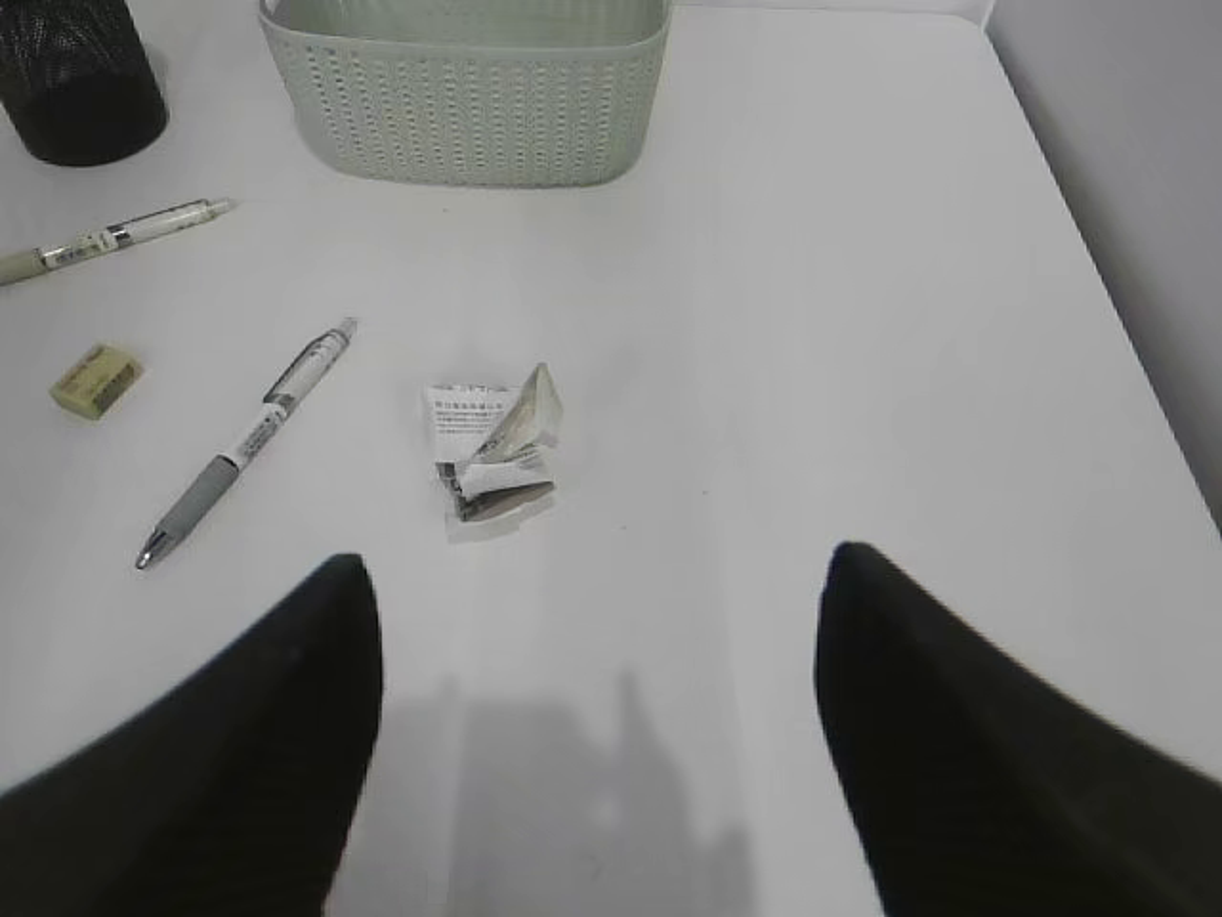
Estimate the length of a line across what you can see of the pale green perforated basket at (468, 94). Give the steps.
Physical size ≈ 18.9 cm
Edge pixels: (289, 94), (655, 94)
Size in the image = 655 - 289 = 366 px
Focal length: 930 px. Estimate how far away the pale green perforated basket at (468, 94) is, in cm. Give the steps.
Distance = focal length × physical size / size in the image = 930 × 18.9 / 366 = 48.0 cm
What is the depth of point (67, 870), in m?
0.060
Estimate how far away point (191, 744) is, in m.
0.078
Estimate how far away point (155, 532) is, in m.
0.373
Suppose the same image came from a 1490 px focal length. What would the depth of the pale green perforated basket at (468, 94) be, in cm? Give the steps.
Distance = focal length × physical size / size in the image = 1490 × 18.9 / 366 = 76.9 cm
